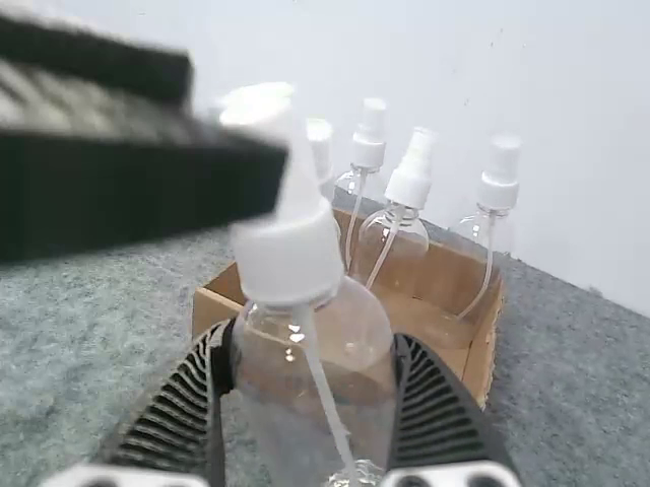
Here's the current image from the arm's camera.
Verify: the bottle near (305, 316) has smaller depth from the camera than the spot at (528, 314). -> yes
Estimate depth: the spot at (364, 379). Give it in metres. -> 0.113 metres
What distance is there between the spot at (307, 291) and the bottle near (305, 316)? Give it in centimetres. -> 0.7 centimetres
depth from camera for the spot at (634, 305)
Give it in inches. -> 19.6 inches
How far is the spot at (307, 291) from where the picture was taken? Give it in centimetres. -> 10.4 centimetres
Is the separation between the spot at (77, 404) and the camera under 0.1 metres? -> no
